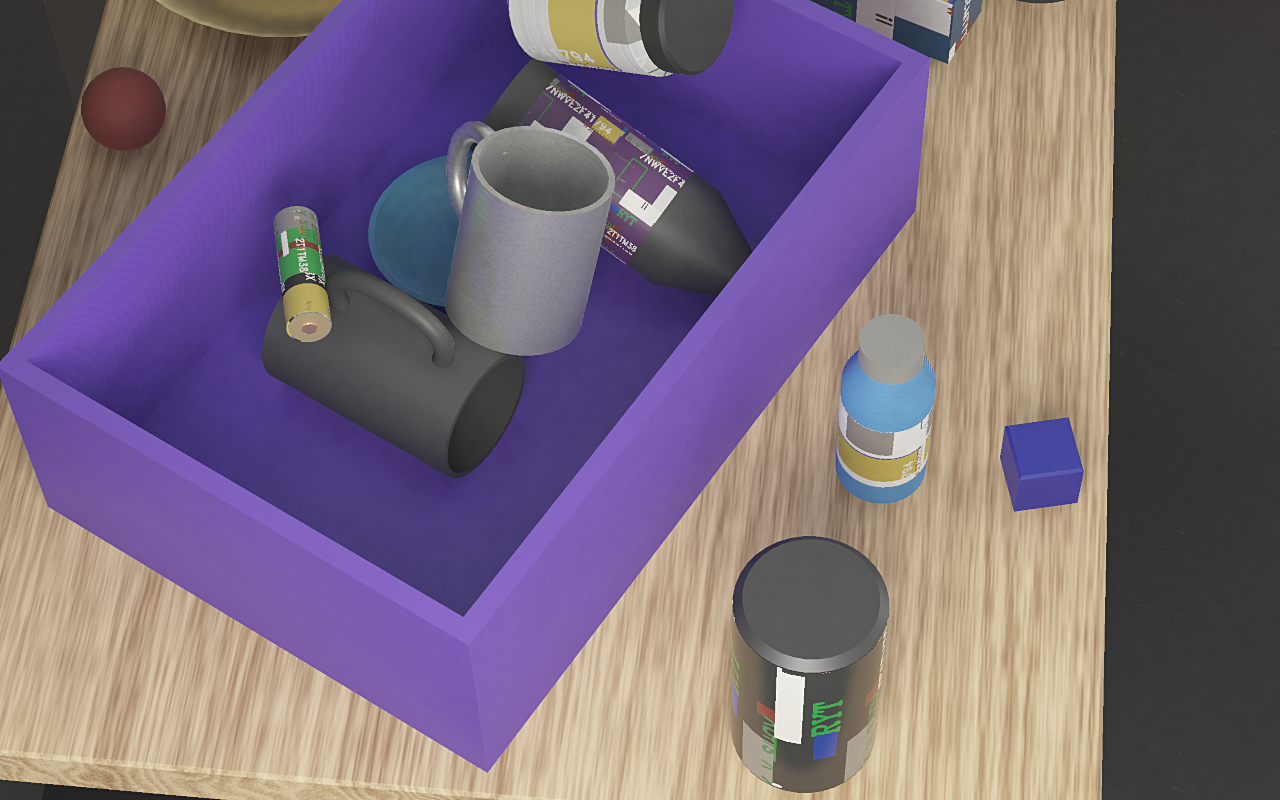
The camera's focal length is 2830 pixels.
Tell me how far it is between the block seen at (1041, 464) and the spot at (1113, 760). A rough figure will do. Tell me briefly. Straight line: 0.8 metres.
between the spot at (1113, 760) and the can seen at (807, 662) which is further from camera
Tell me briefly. The spot at (1113, 760), I'd say.
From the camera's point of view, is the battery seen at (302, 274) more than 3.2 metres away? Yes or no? No
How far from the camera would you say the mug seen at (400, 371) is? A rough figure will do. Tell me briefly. Approximately 1.3 metres.
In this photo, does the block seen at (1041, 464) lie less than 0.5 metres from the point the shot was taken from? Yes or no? No
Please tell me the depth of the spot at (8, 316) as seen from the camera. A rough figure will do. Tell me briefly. That's 1.9 metres.
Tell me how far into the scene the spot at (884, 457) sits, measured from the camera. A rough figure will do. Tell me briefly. Estimated at 1.3 metres.
